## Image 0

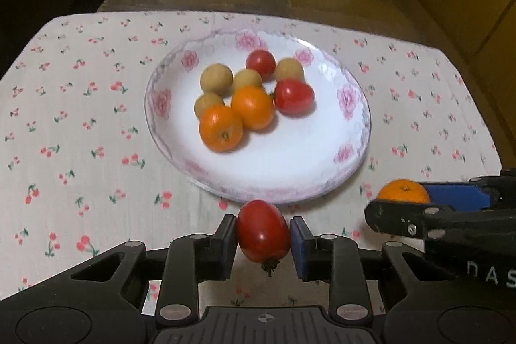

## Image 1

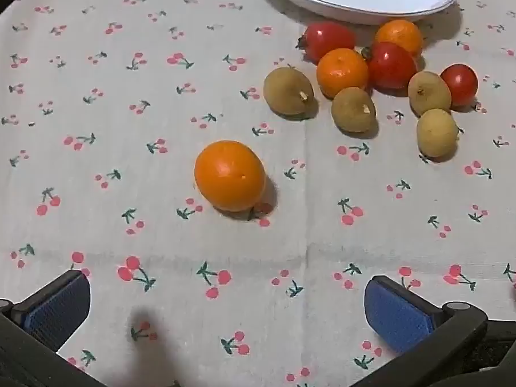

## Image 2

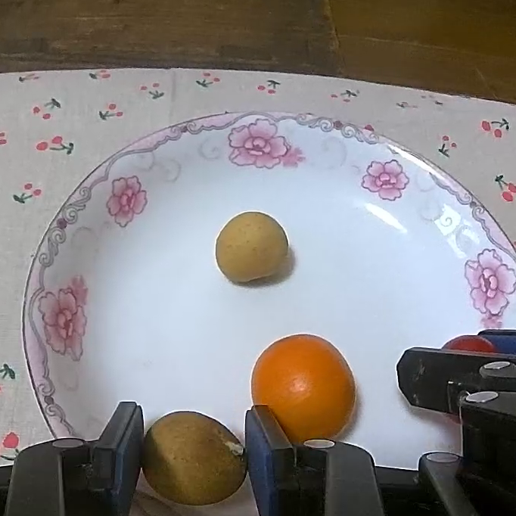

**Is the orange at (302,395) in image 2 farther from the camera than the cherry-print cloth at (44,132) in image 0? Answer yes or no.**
no

